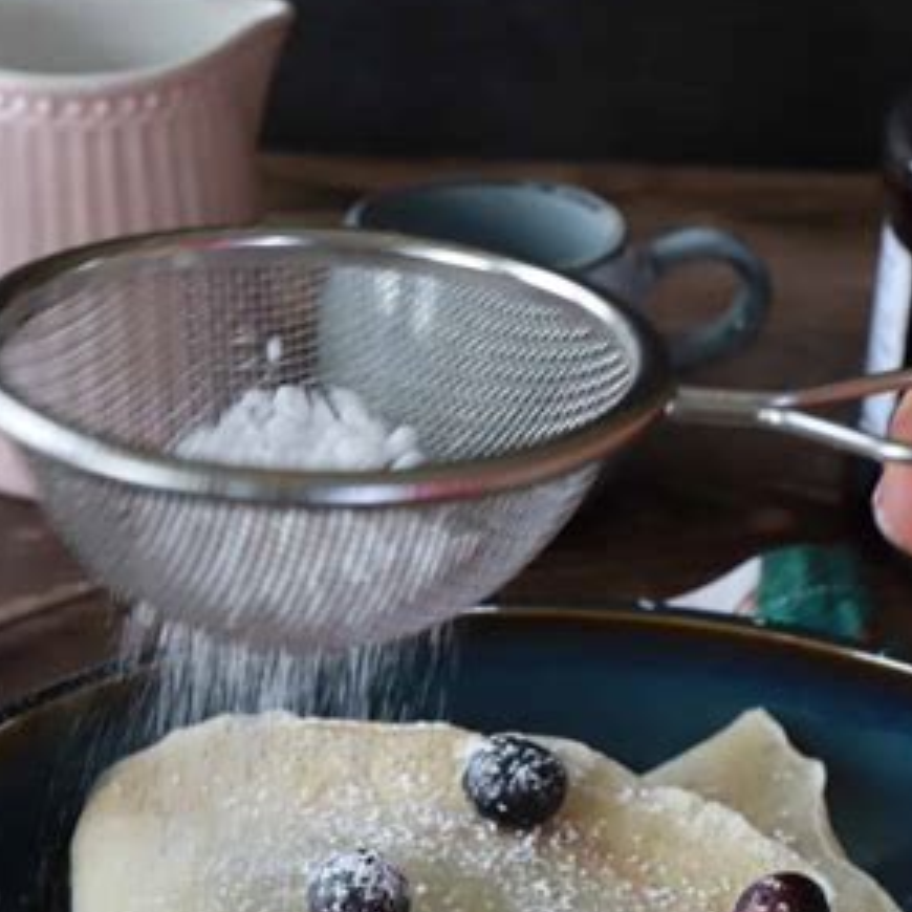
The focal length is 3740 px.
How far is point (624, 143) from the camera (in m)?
1.011
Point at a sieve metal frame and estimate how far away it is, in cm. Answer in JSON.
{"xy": [297, 476], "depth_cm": 56.7}
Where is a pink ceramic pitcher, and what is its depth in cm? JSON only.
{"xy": [42, 149], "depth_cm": 73.8}
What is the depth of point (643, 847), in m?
0.590
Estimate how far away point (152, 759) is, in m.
0.607
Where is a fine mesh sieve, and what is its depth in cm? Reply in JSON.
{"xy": [303, 328], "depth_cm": 68.0}
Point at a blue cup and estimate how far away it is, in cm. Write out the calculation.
Position in the image: (580, 246)
Edges: (366, 193), (768, 306)
Apparent size = sqrt((768 - 366)^2 + (306 - 193)^2) = 418 px
Actual size: about 8.8 cm
Distance = focal length * actual size / apparent size = 3740 * 8.8 / 418 = 78.7 cm
